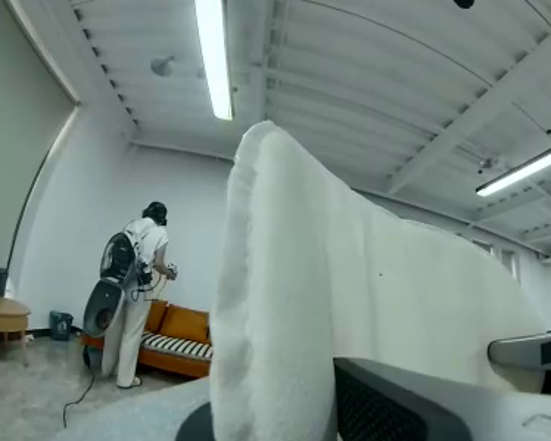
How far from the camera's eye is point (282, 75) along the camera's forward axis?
1.912m

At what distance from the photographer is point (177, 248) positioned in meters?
2.754

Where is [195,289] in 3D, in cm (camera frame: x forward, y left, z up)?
(260.3, 99.6, -81.9)

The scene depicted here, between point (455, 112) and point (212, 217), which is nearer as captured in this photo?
point (455, 112)

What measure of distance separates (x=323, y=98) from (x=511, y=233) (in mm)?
4656

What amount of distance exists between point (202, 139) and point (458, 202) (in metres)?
4.095

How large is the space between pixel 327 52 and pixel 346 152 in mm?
1326

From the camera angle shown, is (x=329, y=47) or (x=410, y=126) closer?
(x=329, y=47)

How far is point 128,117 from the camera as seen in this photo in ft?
9.249

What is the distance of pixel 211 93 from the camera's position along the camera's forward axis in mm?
1830

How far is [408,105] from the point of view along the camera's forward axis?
1789 millimetres

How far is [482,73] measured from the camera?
1.175 m

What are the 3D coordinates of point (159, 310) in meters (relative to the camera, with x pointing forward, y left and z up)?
(2.352, 1.365, -0.991)

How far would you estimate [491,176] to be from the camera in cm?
213.5

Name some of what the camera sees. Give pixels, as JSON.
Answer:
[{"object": "backpack", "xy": [117, 257]}]

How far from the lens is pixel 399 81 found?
1610 mm

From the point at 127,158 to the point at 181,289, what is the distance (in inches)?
83.40

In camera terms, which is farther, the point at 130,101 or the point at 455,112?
the point at 130,101
